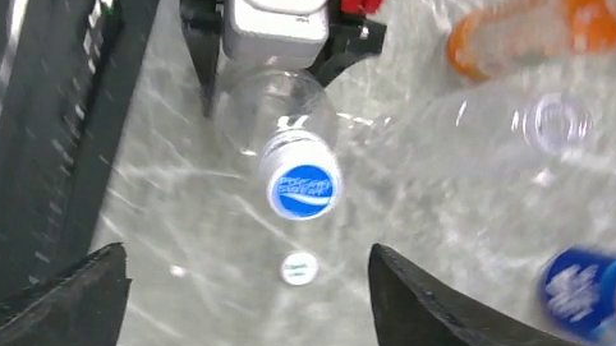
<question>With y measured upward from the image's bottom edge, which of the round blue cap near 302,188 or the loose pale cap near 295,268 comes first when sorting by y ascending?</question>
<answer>The loose pale cap.</answer>
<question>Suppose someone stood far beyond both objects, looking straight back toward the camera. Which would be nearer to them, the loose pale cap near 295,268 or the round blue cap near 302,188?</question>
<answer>The loose pale cap.</answer>
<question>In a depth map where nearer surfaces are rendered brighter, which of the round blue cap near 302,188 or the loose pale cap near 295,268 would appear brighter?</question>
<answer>The round blue cap.</answer>
